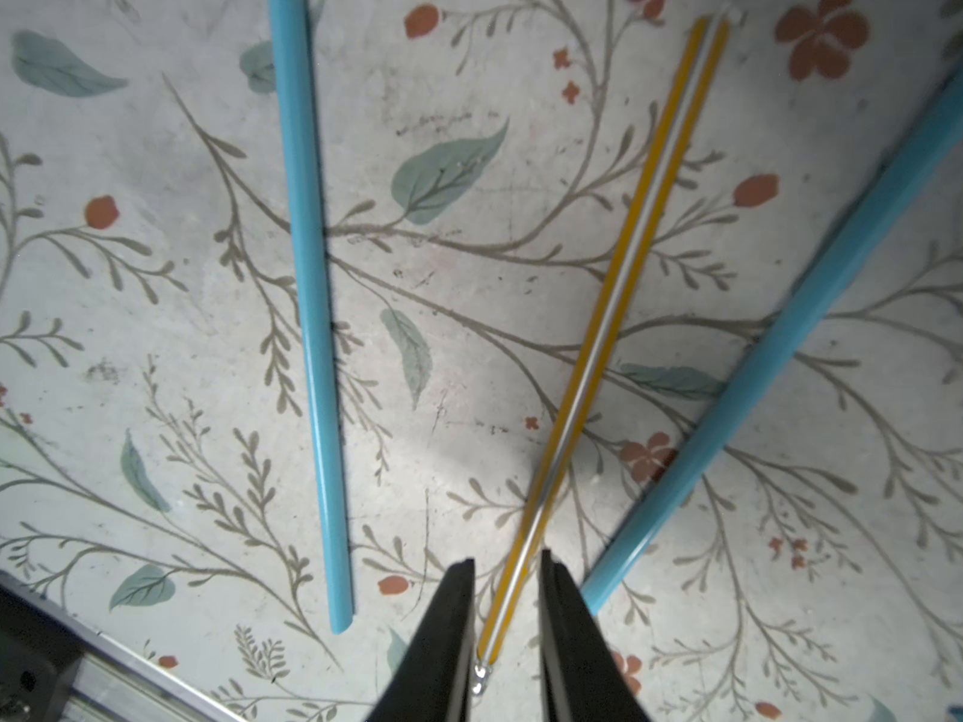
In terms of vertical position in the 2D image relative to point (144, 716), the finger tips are further up.
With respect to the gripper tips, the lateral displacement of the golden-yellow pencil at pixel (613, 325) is 2.5 cm to the right.
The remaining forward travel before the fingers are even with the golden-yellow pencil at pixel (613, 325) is 3.3 cm.
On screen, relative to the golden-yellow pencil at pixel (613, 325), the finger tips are lower.
